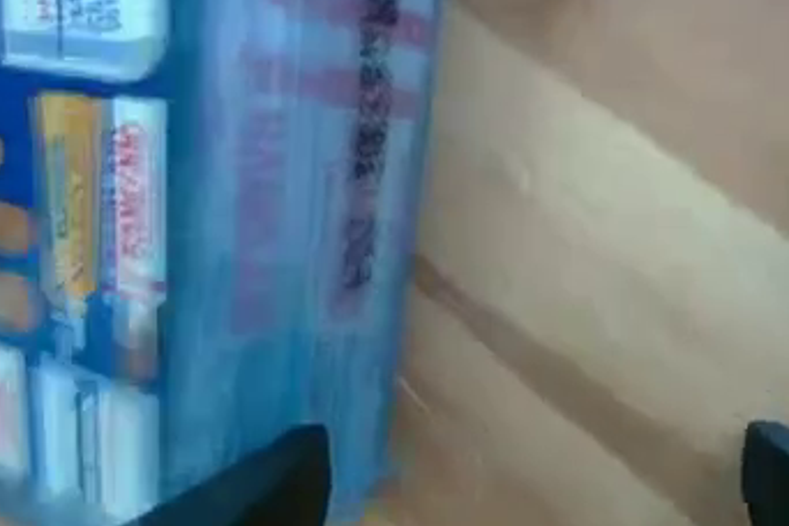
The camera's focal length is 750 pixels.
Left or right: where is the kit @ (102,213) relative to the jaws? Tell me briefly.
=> For the kit @ (102,213), it's left.
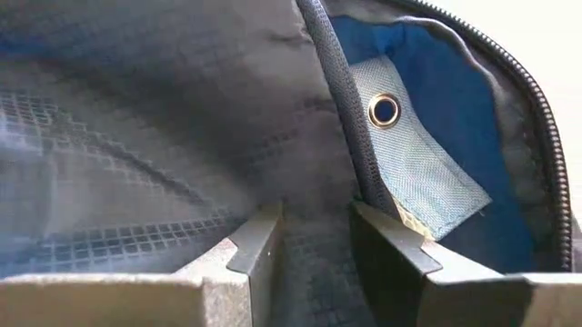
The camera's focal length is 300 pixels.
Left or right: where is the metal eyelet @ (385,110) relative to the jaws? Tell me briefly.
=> For the metal eyelet @ (385,110), it's right.
